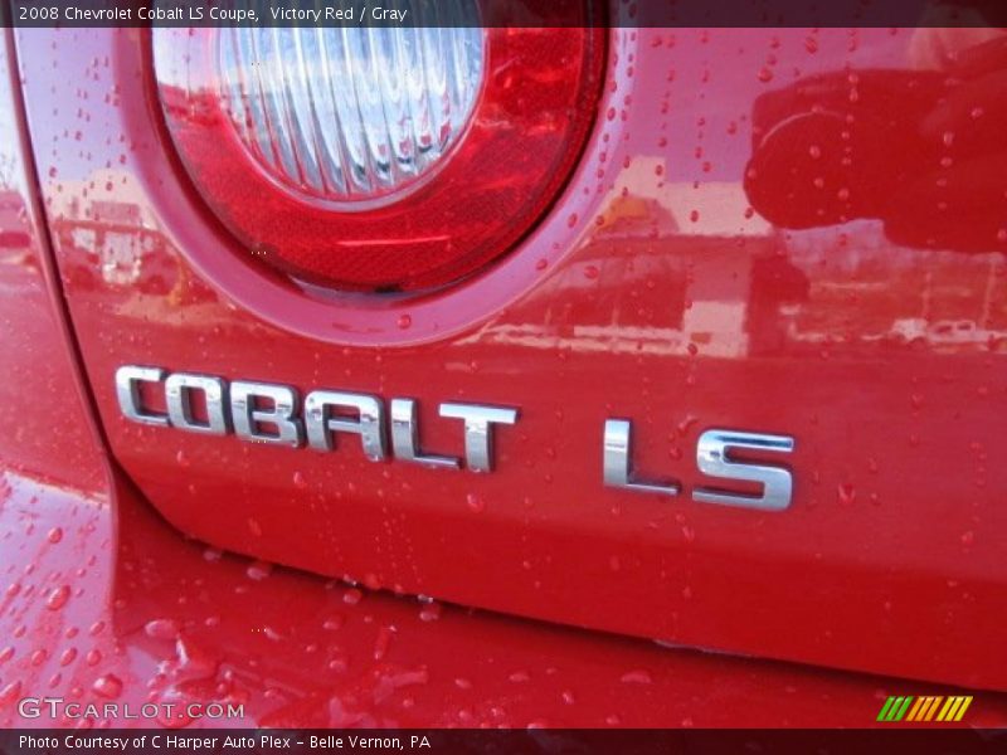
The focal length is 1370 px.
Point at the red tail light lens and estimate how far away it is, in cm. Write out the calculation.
Position in the image: (380, 140)
Edges: (173, 136), (580, 140)
Size in the image = √((580 − 173)² + (140 − 136)²) = 407 px
Actual size ≈ 16.0 cm
Depth = focal length × actual size / size in the image = 1370 × 16.0 / 407 = 53.9 cm
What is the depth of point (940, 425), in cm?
52.0
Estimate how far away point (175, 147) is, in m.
0.583
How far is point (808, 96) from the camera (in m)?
0.502
